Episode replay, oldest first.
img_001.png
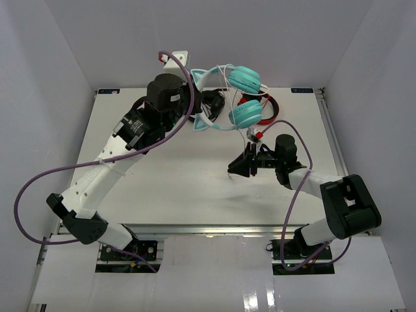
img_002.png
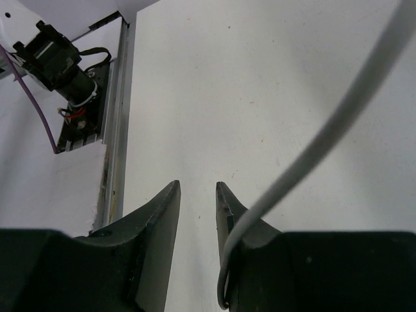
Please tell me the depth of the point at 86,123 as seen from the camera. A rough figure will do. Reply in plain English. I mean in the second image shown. The photo places the point at 86,123 at a depth of 47 centimeters.
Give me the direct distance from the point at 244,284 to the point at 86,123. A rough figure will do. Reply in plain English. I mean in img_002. The distance separating the point at 244,284 and the point at 86,123 is roughly 48 centimeters.
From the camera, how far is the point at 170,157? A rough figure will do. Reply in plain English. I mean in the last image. The point at 170,157 appears at a camera distance of 36 centimeters.
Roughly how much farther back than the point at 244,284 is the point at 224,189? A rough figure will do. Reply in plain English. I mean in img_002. Along the optical axis, the point at 224,189 is offset behind the point at 244,284 by 7 centimeters.
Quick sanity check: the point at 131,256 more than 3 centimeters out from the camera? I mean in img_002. yep
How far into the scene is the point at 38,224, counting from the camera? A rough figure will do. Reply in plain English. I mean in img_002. In camera coordinates, the point at 38,224 has a depth of 39 centimeters.
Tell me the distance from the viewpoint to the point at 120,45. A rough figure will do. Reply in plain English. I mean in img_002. Seen from the camera, the point at 120,45 lies at a depth of 61 centimeters.
